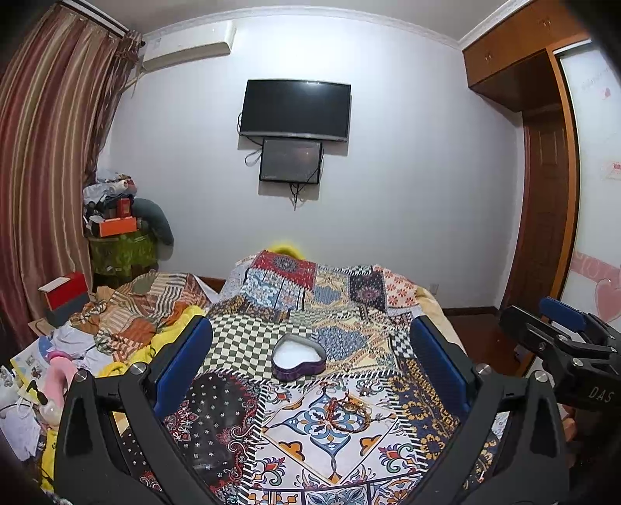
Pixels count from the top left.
Check if the surface at 462,218 is closer to camera than the surface at 210,86.
no
Give me the depth of the surface at 423,63.
Around 132 centimeters.
Find out if the surface at 199,157 is farther than 110 centimeters from the camera
yes
What depth does the camera see the surface at 415,197 at?
159 centimeters or so.
